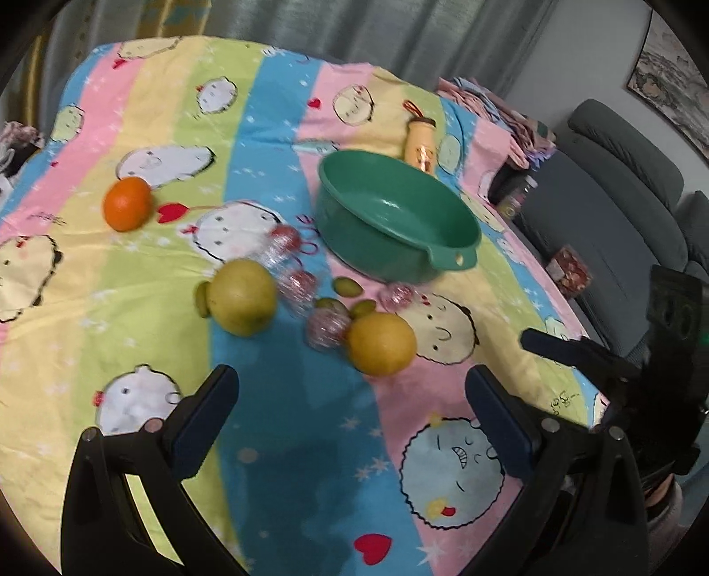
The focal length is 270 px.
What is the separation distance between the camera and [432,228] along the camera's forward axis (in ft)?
1.265

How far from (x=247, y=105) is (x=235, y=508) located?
1.892 ft

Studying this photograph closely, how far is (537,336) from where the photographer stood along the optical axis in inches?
6.97

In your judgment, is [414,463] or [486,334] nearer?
[414,463]

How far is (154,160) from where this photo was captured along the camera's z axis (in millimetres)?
303

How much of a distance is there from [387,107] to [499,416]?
2.040 feet

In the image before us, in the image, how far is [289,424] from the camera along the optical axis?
0.544 ft

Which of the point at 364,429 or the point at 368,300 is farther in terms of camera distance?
the point at 368,300

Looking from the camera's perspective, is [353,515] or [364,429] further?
[364,429]

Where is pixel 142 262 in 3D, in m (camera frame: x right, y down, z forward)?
(-0.207, -0.027, 0.202)

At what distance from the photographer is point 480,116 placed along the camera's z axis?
24.21 inches

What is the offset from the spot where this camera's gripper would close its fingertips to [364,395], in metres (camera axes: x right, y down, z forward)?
(0.007, 0.047, 0.070)

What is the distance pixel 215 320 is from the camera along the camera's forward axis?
0.653 ft

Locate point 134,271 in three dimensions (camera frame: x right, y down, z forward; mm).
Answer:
(-208, -17, 192)

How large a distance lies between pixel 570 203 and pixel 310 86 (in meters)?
0.789

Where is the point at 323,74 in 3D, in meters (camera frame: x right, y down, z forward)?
(-0.067, -0.447, 0.430)

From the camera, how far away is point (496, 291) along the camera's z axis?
37.6cm

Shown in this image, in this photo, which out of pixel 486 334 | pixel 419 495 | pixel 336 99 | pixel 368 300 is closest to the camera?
pixel 419 495

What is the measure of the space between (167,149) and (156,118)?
9.5cm

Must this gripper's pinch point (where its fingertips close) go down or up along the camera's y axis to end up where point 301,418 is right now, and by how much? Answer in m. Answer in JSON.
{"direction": "down", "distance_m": 0.055}

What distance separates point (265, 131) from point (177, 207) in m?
0.282

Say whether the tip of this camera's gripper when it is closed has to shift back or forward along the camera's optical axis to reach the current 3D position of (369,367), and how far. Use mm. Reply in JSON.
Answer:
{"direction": "forward", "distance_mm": 65}

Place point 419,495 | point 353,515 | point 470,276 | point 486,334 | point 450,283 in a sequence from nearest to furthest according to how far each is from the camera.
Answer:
point 353,515, point 419,495, point 486,334, point 450,283, point 470,276

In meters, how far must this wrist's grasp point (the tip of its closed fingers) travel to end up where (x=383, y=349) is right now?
0.065

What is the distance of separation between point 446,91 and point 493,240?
1.773 feet

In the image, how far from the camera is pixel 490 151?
0.635 meters

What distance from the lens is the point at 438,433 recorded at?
0.644ft
